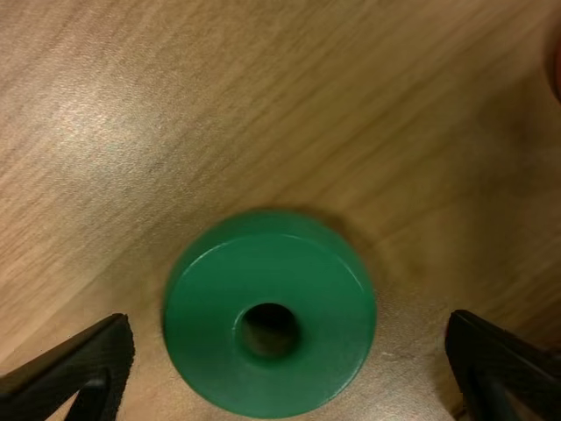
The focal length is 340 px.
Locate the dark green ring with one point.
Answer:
(210,307)

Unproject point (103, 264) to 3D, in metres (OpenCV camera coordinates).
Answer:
(-0.053, 0.017, 0.101)

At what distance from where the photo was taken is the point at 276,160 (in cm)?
9.6

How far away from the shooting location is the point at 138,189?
0.097 meters

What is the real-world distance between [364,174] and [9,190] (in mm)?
101

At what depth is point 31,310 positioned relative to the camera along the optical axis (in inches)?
4.10

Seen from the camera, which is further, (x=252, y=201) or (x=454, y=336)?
(x=252, y=201)

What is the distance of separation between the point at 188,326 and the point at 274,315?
2.6 cm

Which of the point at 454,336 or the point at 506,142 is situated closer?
the point at 454,336

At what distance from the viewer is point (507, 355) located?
6.3cm

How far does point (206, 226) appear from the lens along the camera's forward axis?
0.328 ft

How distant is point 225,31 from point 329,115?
0.035 metres

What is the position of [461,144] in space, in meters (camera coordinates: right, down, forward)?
(0.050, -0.018, 0.097)

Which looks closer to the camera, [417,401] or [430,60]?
[430,60]

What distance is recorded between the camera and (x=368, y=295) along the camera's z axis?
0.286 feet

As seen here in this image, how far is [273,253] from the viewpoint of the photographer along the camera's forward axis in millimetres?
82

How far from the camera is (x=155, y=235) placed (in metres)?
0.100

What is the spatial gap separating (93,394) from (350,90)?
92mm
